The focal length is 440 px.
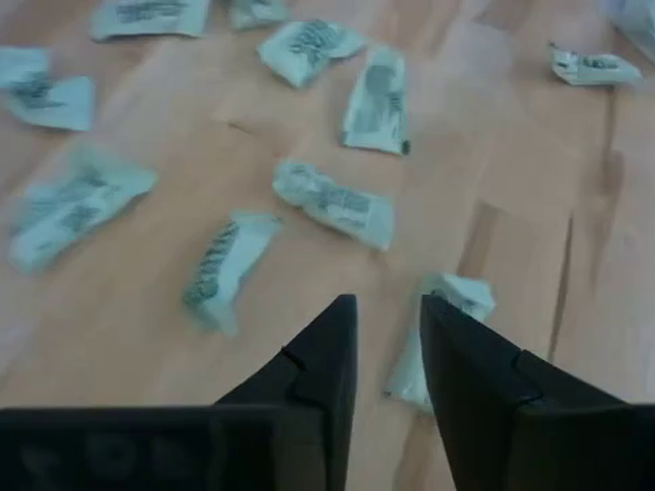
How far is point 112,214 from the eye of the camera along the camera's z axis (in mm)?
182

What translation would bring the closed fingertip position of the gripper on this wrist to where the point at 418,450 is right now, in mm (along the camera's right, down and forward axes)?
(13, 52, 41)

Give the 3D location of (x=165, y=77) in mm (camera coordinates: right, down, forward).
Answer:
(-78, -81, 219)

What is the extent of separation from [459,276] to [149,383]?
0.12 metres

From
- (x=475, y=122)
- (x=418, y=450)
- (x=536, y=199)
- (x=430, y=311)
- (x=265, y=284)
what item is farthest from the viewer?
(x=475, y=122)

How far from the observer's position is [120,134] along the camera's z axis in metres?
0.20

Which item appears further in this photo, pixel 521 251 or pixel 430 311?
pixel 521 251

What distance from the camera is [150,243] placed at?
0.584ft

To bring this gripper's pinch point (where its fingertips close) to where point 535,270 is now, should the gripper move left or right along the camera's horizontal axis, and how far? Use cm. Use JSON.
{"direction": "right", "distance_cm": 7.2}

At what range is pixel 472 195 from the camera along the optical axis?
0.20m

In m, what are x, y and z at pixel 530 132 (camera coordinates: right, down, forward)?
(0.105, -0.058, 0.223)

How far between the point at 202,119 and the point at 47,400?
12.8cm

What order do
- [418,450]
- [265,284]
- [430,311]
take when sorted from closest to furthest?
[430,311] → [418,450] → [265,284]

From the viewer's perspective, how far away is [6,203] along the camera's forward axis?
181 mm

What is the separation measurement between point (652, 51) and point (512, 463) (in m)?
0.29

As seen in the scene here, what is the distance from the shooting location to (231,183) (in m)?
0.19

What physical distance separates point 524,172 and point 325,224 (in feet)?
0.34

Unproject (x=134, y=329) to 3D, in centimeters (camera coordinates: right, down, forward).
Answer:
(-6.8, 3.0, 16.2)

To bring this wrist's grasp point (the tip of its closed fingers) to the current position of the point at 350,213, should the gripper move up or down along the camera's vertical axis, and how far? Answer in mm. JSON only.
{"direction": "up", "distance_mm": 31}

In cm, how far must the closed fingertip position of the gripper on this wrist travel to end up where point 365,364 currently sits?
5.9

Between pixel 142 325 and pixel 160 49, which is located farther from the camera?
pixel 160 49

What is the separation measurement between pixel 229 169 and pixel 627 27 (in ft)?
0.85

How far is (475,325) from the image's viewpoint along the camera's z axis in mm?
86

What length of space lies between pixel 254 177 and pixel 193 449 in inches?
6.63

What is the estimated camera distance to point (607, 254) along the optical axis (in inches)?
7.56

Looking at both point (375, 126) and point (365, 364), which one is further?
point (375, 126)

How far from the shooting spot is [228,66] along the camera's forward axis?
0.742ft
